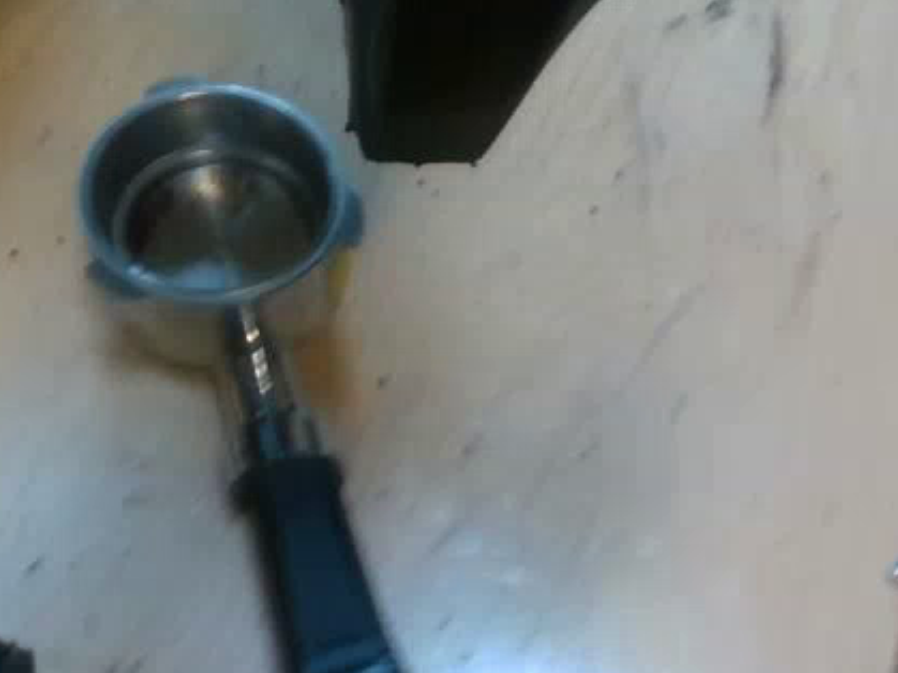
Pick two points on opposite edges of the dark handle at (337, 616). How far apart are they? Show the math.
Physical span ~ 2.0 cm
Edges: (282, 633), (374, 605)
Span in the image = sqrt((374 - 282)**2 + (633 - 605)**2) = 96 px
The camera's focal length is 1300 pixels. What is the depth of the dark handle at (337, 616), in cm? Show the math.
Distance = focal length * physical span / span in the image = 1300 * 2.0 / 96 = 27.1 cm
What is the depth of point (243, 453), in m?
0.290
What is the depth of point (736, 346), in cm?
32.7
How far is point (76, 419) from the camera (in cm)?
30.8
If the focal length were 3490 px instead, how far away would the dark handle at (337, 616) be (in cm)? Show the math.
Distance = focal length * physical span / span in the image = 3490 * 2.0 / 96 = 72.7 cm
